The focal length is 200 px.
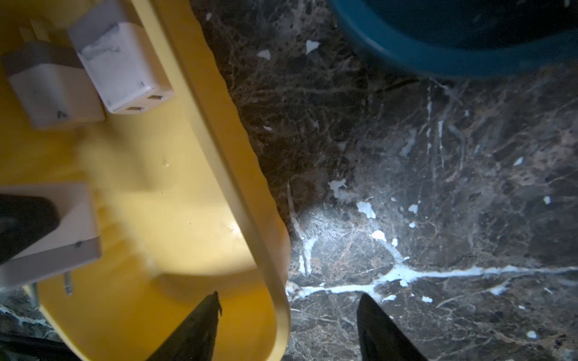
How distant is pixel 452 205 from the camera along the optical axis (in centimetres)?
12.4

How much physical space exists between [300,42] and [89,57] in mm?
116

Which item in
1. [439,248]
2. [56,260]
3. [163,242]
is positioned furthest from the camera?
[163,242]

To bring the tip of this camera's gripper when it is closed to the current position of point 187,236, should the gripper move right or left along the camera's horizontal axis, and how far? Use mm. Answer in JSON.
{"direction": "left", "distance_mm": 78}

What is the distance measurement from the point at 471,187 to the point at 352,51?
0.101 metres

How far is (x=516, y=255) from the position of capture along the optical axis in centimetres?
12.4

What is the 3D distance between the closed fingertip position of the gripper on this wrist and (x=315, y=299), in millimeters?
82

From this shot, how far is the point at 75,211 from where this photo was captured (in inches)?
4.45

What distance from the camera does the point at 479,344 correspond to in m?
0.145

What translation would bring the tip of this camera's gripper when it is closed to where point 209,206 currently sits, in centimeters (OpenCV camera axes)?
(-5.6, -3.5, 5.2)

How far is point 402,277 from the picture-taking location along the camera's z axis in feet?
0.471

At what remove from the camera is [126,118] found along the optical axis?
14.1 cm

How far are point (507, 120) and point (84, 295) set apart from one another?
0.281 meters

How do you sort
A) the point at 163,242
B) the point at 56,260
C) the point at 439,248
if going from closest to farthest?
the point at 56,260, the point at 439,248, the point at 163,242

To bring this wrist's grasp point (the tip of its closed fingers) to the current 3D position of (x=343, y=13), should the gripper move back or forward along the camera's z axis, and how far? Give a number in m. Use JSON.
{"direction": "back", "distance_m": 0.041}

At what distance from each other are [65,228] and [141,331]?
94 millimetres

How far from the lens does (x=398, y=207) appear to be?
13.1 centimetres

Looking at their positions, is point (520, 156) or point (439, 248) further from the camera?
point (439, 248)

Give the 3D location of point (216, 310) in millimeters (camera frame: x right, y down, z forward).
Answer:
(-31, 53, 91)

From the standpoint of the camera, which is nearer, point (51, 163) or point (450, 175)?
point (450, 175)

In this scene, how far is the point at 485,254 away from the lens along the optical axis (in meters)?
0.128

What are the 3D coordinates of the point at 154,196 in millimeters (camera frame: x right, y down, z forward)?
(-100, 9, 155)

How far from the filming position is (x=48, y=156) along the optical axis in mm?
139

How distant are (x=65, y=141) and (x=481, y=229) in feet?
0.938

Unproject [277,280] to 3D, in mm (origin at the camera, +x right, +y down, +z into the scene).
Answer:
(-3, 36, 80)

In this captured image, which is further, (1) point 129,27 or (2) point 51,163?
(2) point 51,163

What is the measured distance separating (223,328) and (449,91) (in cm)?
19.5
